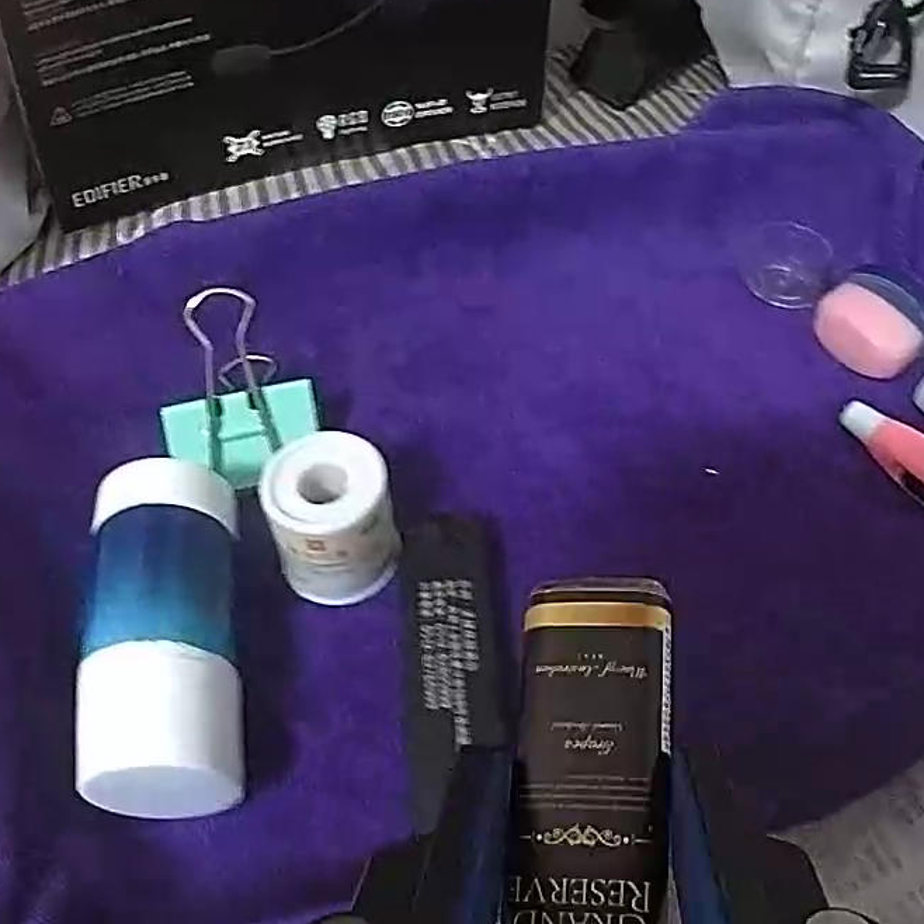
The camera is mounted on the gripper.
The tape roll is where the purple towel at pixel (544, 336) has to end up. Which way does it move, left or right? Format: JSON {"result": "left"}
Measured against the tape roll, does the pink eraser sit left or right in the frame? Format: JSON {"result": "right"}
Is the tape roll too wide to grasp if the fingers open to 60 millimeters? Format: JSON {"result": false}
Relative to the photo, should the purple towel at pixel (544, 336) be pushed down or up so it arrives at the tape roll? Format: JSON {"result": "down"}
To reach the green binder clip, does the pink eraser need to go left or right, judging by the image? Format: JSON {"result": "left"}
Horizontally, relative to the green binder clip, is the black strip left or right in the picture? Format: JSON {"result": "right"}
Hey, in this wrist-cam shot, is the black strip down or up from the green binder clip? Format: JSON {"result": "down"}
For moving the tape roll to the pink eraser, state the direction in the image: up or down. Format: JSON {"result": "up"}
